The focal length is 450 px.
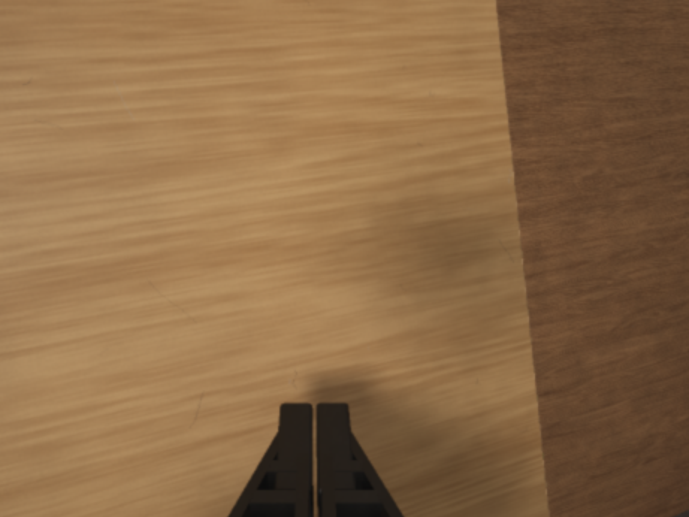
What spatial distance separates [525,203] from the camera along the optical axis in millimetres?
954

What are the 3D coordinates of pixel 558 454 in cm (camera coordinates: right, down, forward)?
(45.0, 42.0, 103.8)

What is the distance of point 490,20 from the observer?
16.3cm

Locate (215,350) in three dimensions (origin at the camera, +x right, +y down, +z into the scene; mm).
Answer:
(-40, 29, 138)

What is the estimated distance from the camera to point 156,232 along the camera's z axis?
0.129m

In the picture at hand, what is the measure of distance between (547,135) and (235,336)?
0.973m

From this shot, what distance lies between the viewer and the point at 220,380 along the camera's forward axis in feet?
0.457

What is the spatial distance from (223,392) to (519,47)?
0.982 m

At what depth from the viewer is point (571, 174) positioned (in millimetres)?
989

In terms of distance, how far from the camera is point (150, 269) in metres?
0.129

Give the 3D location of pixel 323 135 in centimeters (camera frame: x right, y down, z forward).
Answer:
(-0.7, -4.0, 14.4)

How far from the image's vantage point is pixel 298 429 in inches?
4.46

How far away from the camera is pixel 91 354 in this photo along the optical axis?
125 mm

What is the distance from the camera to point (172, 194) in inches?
5.09

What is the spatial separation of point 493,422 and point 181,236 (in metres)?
0.132

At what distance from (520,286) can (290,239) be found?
0.297 ft
